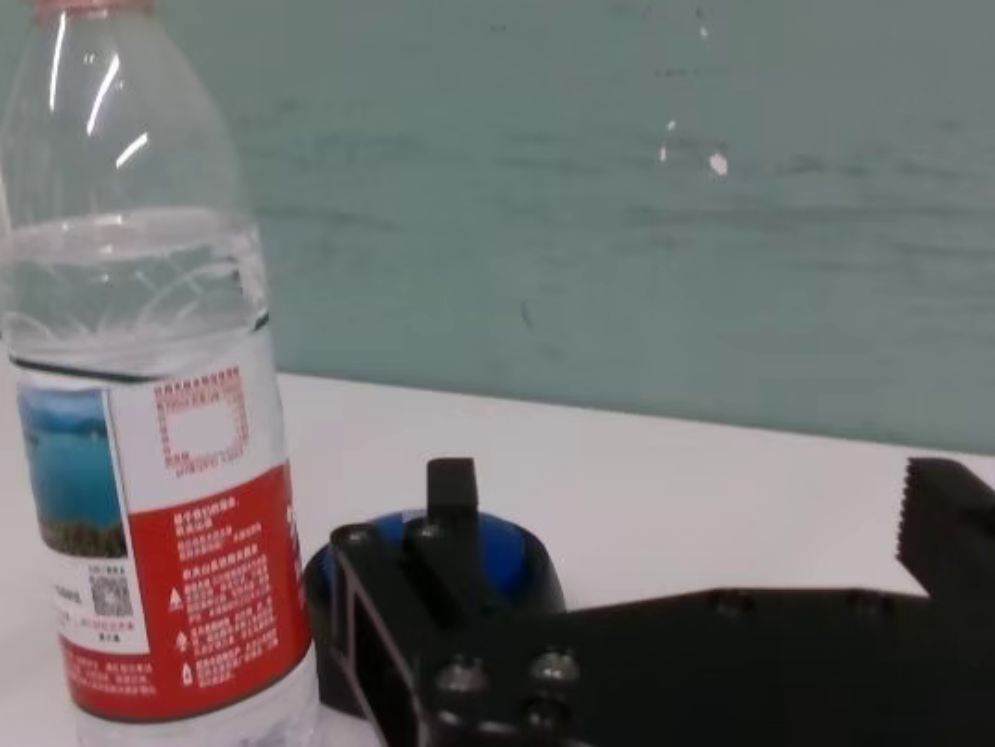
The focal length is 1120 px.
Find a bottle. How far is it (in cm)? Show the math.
Location: (125, 236)
Opposite edges: (6, 344), (265, 312)
Size in the image = √((265 - 6)² + (344 - 312)²) = 261 px
True size ≈ 6.0 cm
Depth = focal length · true size / size in the image = 1120 · 6.0 / 261 = 25.7 cm
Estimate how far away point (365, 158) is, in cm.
61.7
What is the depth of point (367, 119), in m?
0.610
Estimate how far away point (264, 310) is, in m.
0.279
